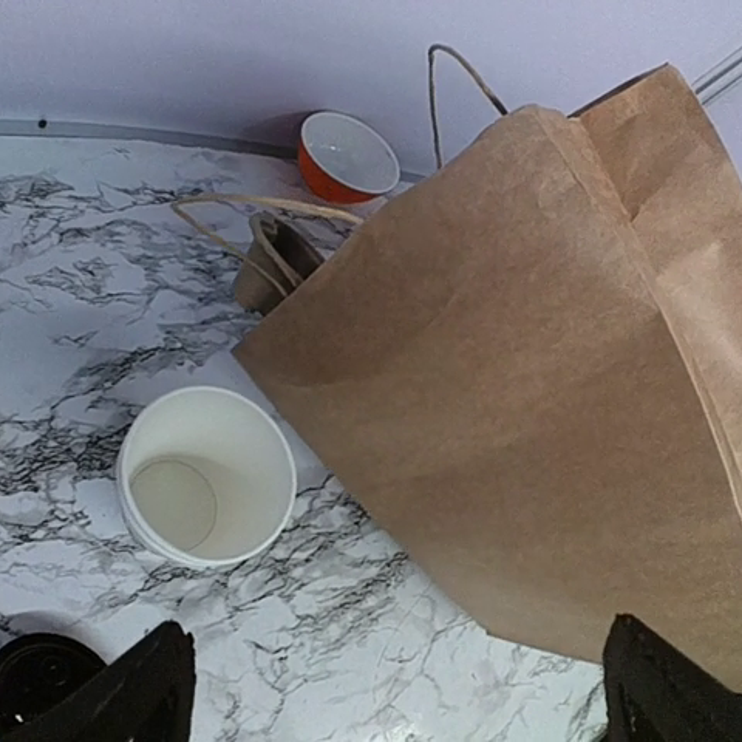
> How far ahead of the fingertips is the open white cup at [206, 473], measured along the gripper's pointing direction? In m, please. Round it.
0.21
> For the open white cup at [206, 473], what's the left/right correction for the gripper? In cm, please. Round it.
12 left
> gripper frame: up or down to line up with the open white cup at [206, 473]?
down
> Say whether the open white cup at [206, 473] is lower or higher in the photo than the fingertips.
higher
